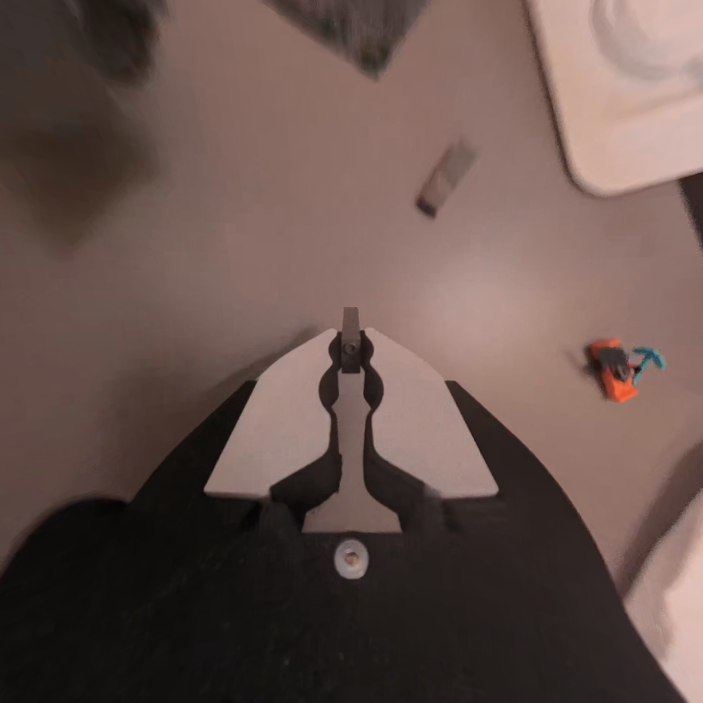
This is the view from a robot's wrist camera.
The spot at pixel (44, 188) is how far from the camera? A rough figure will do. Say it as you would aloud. One hundred ninety-one millimetres
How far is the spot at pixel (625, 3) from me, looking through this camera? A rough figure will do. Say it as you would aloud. One hundred ninety-nine millimetres
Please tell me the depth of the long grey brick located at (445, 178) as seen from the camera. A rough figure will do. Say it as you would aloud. Two hundred millimetres
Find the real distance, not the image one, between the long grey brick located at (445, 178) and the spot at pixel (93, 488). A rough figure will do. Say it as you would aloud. Three hundred sixteen millimetres
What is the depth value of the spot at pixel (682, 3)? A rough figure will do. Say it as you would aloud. Two hundred two millimetres
